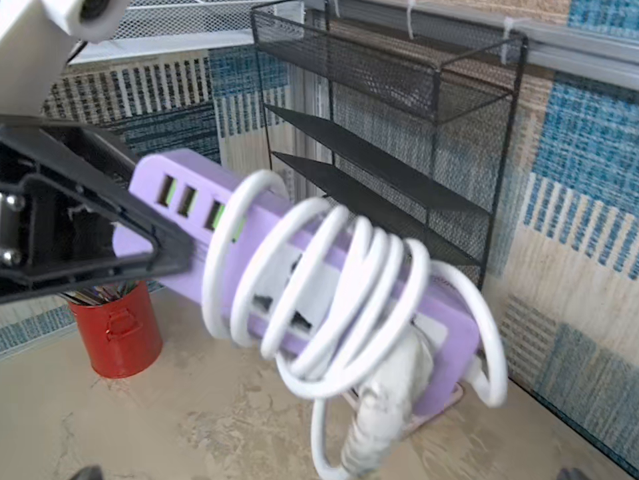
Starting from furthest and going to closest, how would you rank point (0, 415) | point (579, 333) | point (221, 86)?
point (221, 86), point (0, 415), point (579, 333)

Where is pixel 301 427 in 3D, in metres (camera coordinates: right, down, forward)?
(-0.021, 0.208, 0.531)

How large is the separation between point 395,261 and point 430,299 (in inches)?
0.91

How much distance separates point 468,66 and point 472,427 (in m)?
0.38

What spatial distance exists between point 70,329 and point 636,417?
28.98 inches

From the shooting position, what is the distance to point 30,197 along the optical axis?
6.71 inches

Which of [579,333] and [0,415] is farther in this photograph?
[0,415]

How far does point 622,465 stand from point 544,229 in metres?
0.27

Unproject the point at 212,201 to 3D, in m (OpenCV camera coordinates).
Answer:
(-0.043, -0.014, 0.181)

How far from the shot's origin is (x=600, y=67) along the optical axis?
14.71 inches

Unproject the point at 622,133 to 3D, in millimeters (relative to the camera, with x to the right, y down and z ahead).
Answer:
(282, -92, 413)

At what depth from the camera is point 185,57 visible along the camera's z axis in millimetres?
668

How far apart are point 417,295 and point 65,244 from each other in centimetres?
14.7

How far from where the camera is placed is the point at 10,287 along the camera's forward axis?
0.18m

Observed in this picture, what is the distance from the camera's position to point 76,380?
1.936 ft

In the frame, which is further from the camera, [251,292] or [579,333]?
[579,333]

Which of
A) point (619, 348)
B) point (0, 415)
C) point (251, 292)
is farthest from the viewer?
point (0, 415)

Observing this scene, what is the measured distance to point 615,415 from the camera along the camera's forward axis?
496 mm

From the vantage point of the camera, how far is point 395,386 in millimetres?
178

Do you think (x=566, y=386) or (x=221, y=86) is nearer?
(x=566, y=386)

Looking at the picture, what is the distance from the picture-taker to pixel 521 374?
591mm

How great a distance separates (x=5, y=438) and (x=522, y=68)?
2.210ft

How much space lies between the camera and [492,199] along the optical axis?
543 millimetres
